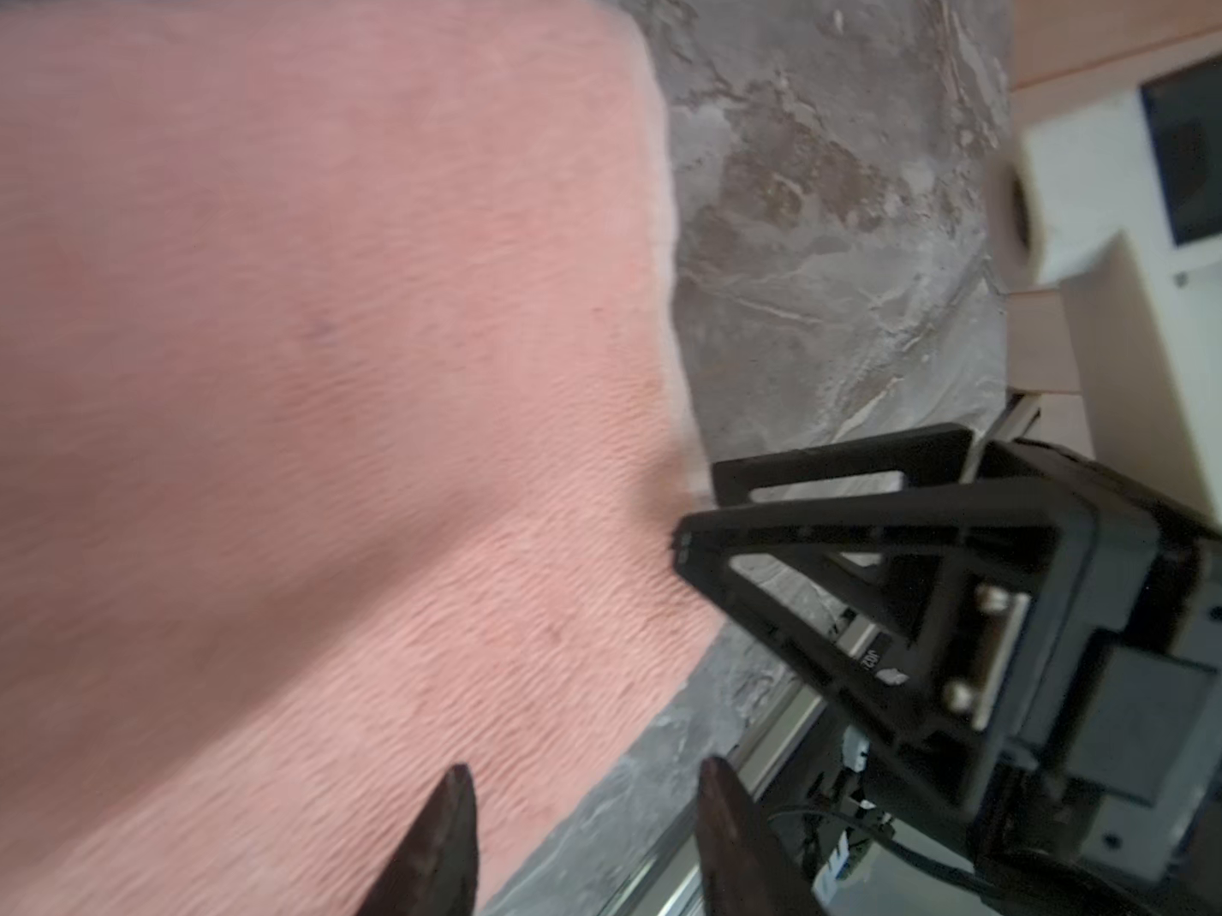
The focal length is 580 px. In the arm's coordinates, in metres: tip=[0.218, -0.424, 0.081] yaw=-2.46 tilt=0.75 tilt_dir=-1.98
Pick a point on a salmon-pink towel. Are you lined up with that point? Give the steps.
Salmon-pink towel: at (235, 418)
Spot straight below the gripper: (460, 689)
Error right in the image ≈ -0.038 m
Error up in the image ≈ 0.058 m
Image right, in the arm's axes = (cos(yaw), sin(yaw)) = (cos(-2.46), sin(-2.46)) = (-0.777, -0.630)
Image up, in the arm's axes = (-sin(yaw), cos(yaw)) = (0.630, -0.777)
Move = error right × image right + error up × image up = -0.038 × (-0.777, -0.630) + 0.058 × (0.630, -0.777) = (0.066, -0.021) m
Goal = tip + move = (0.218, -0.424) + (0.066, -0.021) = (0.284, -0.445) m
Distance to move = √(0.066² + (-0.021)²) = 0.069 m
Lined up (within 0.02 m)? 0.069 ≥ 0.02, so no
